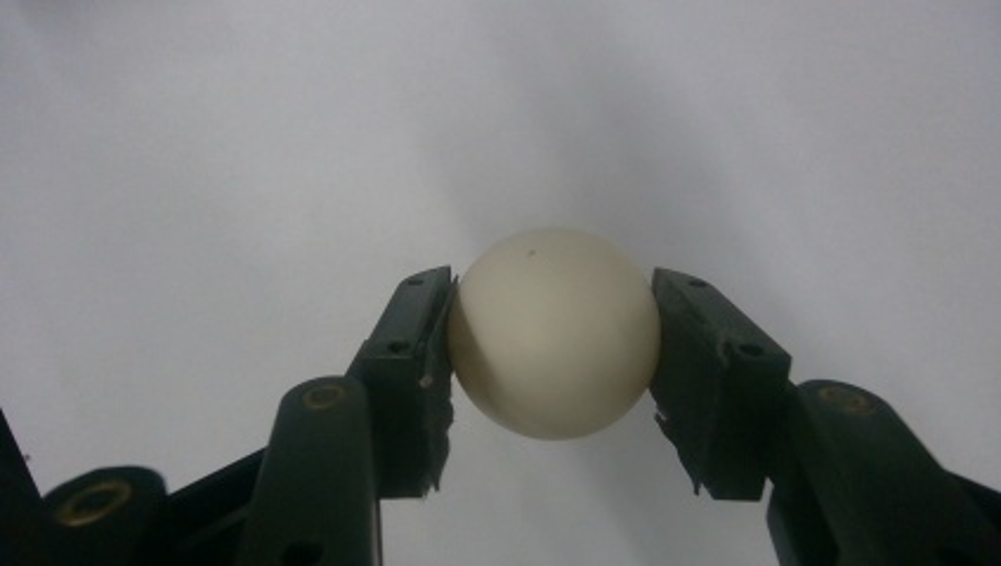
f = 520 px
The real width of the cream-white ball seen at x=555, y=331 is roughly 3.2 centimetres.
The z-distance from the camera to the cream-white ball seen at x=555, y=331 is 7.2 centimetres.
